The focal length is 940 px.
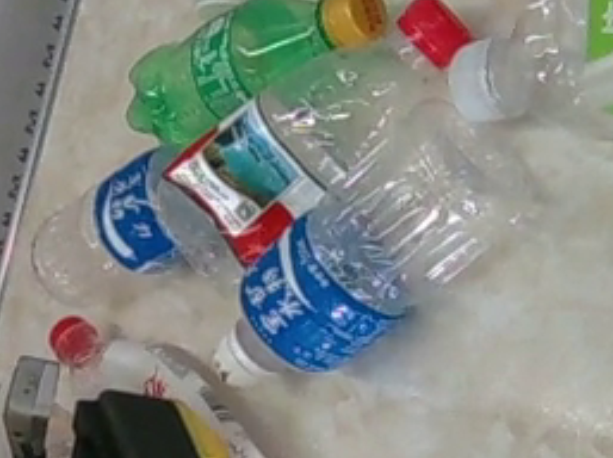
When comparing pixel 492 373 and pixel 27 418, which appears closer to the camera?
pixel 492 373

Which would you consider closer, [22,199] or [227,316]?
[227,316]

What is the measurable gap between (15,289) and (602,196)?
0.471 metres

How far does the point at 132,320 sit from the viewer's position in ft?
1.946

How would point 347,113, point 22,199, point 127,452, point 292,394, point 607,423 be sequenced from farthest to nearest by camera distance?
point 22,199, point 292,394, point 347,113, point 127,452, point 607,423

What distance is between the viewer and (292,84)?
0.455 meters

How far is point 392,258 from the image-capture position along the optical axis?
1.327ft

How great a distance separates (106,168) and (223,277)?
202mm

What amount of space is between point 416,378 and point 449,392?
0.019 metres

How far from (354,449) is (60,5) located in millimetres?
541

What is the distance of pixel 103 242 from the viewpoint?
52.7 centimetres

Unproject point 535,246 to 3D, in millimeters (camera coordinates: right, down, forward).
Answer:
(92, 9, 409)

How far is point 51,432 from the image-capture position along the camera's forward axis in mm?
459

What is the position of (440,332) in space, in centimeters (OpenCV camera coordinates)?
(5.8, 4.7, 43.0)

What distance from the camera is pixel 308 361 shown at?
1.388 ft

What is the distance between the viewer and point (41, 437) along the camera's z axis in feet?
1.495

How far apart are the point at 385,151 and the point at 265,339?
0.314ft

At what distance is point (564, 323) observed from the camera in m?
0.392

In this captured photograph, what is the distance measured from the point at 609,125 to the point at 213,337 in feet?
0.813

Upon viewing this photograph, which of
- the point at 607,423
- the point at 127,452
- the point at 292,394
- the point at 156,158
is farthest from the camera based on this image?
the point at 156,158

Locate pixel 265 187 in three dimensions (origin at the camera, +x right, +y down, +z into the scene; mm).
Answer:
(-20, -20, 462)

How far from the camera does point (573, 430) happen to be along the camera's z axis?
377 mm

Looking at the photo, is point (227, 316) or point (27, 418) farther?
point (227, 316)
